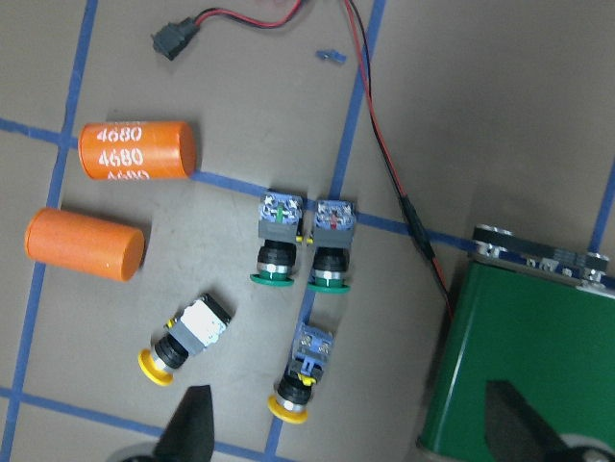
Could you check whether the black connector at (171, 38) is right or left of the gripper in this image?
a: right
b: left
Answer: b: left
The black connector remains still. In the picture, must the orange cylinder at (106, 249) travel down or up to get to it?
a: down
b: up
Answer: b: up
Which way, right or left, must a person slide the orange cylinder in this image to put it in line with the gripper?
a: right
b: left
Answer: a: right
